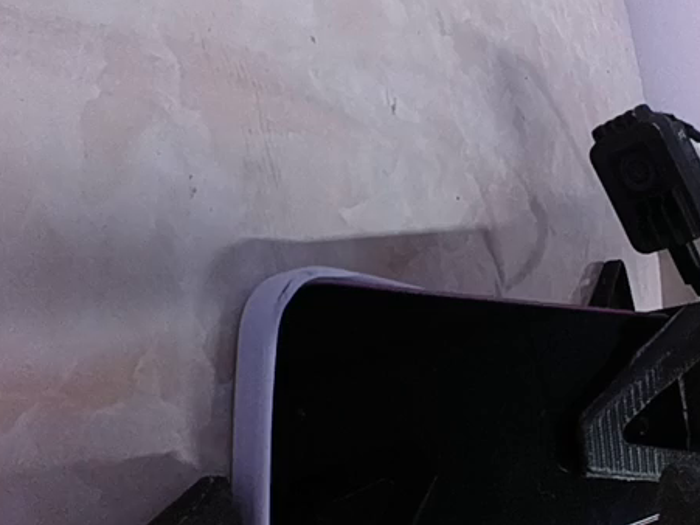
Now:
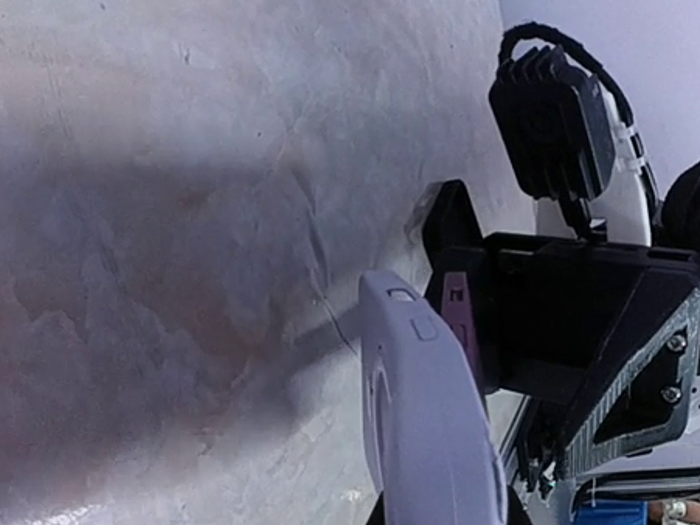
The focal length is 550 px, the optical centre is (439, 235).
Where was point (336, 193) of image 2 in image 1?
[520, 267]
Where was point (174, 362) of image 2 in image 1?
hidden
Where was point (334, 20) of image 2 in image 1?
[517, 86]
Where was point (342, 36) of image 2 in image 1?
[524, 103]
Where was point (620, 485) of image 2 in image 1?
out of view
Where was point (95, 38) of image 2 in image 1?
[305, 71]
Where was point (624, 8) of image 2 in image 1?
out of view
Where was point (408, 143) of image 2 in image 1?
[578, 219]
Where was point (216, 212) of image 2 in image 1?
[417, 278]
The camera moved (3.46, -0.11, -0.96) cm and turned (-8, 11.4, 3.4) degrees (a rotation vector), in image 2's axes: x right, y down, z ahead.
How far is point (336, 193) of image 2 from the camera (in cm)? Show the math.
Same point in image 1: (520, 267)
Lens distortion: small
With the camera's turn undone = (520, 267) rotated by (8, -11.4, -3.4) degrees = (409, 188)
Disparity in x = 409 − 336 = 73 px
Pixels from centre = 409 − 439 = -30 px
Depth = (focal length × move right − pixels from centre × move ahead) ÷ disparity = (550 × 3.46 − (-30) × (-0.96)) ÷ 73 = (1903 − 28.8) ÷ 73 = 1874.2 ÷ 73 = 25.7 cm
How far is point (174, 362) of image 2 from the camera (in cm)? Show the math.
Same point in image 1: hidden, so can't triangulate
Depth ≈ 14.7 cm
